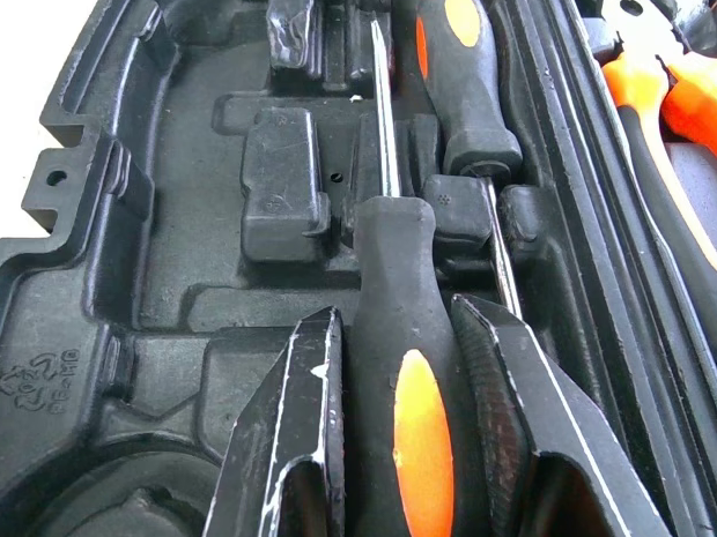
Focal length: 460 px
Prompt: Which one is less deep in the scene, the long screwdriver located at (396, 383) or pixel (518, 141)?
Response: the long screwdriver located at (396, 383)

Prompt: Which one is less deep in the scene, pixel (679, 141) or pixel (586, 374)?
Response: pixel (586, 374)

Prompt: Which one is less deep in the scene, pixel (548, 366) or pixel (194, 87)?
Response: pixel (548, 366)

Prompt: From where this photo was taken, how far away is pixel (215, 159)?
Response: 145 mm

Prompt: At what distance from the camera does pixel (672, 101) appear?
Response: 150 mm

